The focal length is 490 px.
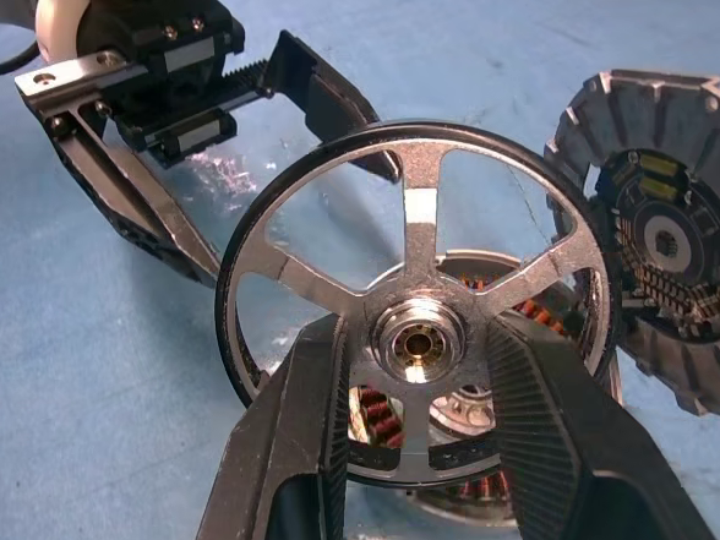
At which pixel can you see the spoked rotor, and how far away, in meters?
(419, 333), 0.098 meters

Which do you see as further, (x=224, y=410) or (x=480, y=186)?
(x=480, y=186)

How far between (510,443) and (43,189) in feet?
0.84

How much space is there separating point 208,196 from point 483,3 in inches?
10.15

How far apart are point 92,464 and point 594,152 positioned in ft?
0.63

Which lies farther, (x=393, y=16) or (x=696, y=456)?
(x=393, y=16)

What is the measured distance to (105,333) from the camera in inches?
7.86

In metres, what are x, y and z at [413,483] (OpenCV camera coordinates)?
(0.012, 0.048, 0.107)

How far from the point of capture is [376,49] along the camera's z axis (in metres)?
0.32

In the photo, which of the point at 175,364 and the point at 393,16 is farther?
the point at 393,16

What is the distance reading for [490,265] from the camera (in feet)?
0.47

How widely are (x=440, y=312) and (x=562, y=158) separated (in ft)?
0.24

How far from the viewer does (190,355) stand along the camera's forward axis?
19.5 centimetres

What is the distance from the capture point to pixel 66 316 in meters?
0.20

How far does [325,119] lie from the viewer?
18.7 centimetres

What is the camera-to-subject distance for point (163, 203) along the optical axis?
0.445ft

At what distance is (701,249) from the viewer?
104 millimetres

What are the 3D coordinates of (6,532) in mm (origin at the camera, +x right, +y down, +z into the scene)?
(-119, 88, 161)
